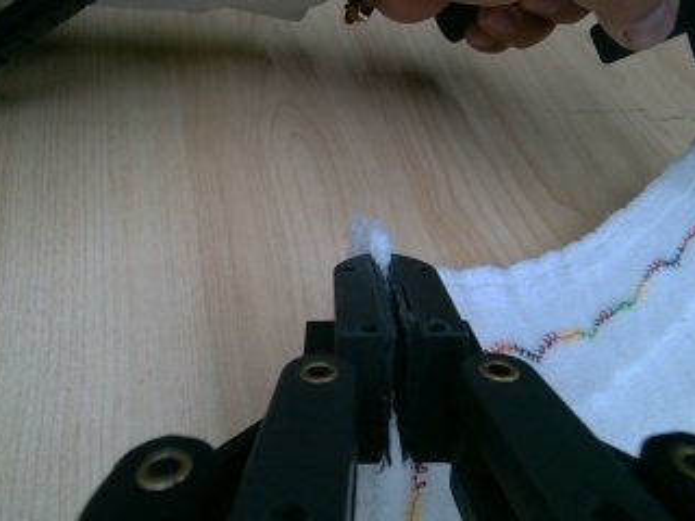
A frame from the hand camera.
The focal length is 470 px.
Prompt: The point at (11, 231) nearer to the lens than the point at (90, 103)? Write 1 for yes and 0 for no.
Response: 1

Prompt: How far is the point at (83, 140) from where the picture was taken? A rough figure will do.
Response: Maybe 18 cm.

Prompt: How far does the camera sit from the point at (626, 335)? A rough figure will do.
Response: Around 18 cm.

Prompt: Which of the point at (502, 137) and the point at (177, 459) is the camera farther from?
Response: The point at (502, 137).

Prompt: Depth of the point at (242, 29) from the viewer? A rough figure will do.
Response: Estimated at 24 cm.

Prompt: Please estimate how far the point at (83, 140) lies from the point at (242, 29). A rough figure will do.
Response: 11 cm

